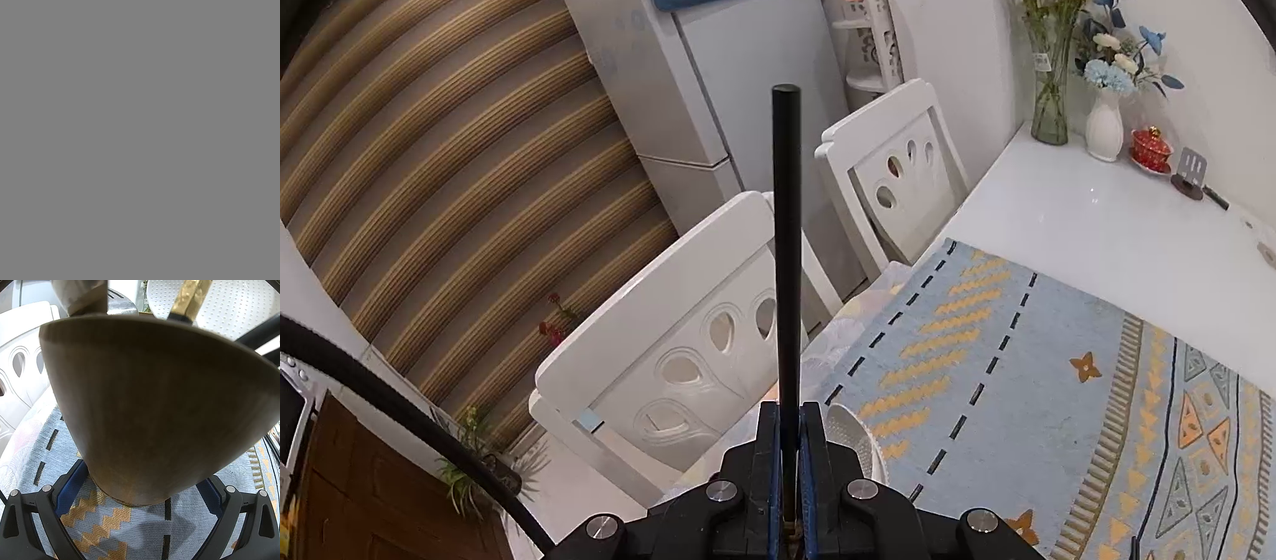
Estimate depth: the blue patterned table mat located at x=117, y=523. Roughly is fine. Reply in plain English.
Looking through the camera, the blue patterned table mat located at x=117, y=523 is about 84 millimetres away.
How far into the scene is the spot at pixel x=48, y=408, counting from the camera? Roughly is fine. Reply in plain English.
Looking through the camera, the spot at pixel x=48, y=408 is about 145 millimetres away.
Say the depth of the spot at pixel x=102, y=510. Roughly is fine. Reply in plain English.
Looking through the camera, the spot at pixel x=102, y=510 is about 90 millimetres away.
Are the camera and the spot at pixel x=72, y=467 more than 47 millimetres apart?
Yes
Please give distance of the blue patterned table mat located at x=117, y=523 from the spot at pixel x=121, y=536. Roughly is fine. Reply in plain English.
Between the blue patterned table mat located at x=117, y=523 and the spot at pixel x=121, y=536, the distance is 13 millimetres.
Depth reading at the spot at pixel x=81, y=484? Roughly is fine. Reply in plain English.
The depth of the spot at pixel x=81, y=484 is 92 millimetres.
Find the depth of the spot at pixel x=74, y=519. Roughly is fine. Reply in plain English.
Along the camera's viewing axis, the spot at pixel x=74, y=519 is 78 millimetres out.
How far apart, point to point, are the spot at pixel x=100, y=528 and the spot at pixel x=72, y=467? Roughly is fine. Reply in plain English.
Taking depth into account, the spot at pixel x=100, y=528 and the spot at pixel x=72, y=467 are 57 millimetres apart.
